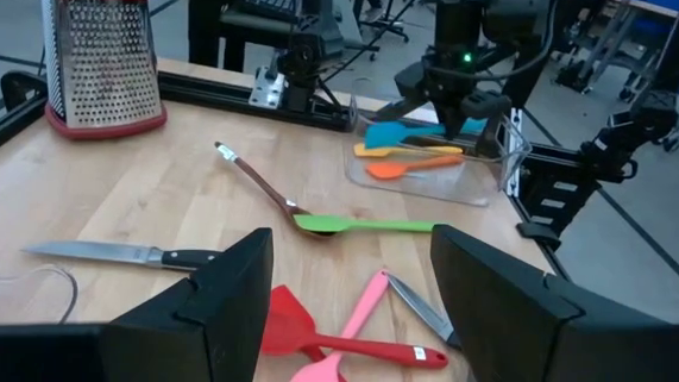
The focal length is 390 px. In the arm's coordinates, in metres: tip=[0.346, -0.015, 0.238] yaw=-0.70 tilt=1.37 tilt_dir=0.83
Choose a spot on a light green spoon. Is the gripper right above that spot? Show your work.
Light green spoon: pixel (316, 223)
Where the gripper would land: below the picture
Gap right in the picture ≈ 0.034 m
Gap up in the picture ≈ 0.273 m
Picture right, in the arm's axes = (cos(yaw), sin(yaw)) = (cos(-0.70), sin(-0.70)) = (0.765, -0.644)
Picture up, in the arm's axes = (-sin(yaw), cos(yaw)) = (0.644, 0.765)
Move = gap right * picture right + gap up * picture up = 0.034 * (0.765, -0.644) + 0.273 * (0.644, 0.765) = (0.202, 0.187) m
Target = tip + move = (0.346, -0.015) + (0.202, 0.187) = (0.548, 0.172) m
Length of the move = sqrt(0.202^2 + 0.187^2) = 0.275 m
Lined up (within 0.02 m)? 0.275 >= 0.02, so no
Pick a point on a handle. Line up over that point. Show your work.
Handle: pixel (412, 356)
Where the gripper would land: below the picture
Gap right in the picture ≈ 0.122 m
Gap up in the picture ≈ 0.119 m
Picture right, in the arm's axes = (cos(yaw), sin(yaw)) = (cos(-0.70), sin(-0.70)) = (0.765, -0.644)
Picture up, in the arm's axes = (-sin(yaw), cos(yaw)) = (0.644, 0.765)
Move = gap right * picture right + gap up * picture up = 0.122 * (0.765, -0.644) + 0.119 * (0.644, 0.765) = (0.170, 0.012) m
Target = tip + move = (0.346, -0.015) + (0.170, 0.012) = (0.516, -0.003) m
Length of the move = sqrt(0.170^2 + 0.012^2) = 0.170 m
Lined up before moving (within 0.02 m)? 0.170 >= 0.02, so no
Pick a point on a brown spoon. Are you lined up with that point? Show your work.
Brown spoon: pixel (288, 207)
Where the gripper would land: below the picture
Gap right in the picture ≈ -0.001 m
Gap up in the picture ≈ 0.299 m
Picture right, in the arm's axes = (cos(yaw), sin(yaw)) = (cos(-0.70), sin(-0.70)) = (0.765, -0.644)
Picture up, in the arm's axes = (-sin(yaw), cos(yaw)) = (0.644, 0.765)
Move = gap right * picture right + gap up * picture up = -0.001 * (0.765, -0.644) + 0.299 * (0.644, 0.765) = (0.192, 0.229) m
Target = tip + move = (0.346, -0.015) + (0.192, 0.229) = (0.538, 0.214) m
Length of the move = sqrt(0.192^2 + 0.229^2) = 0.299 m
Lined up (within 0.02 m)? 0.299 >= 0.02, so no
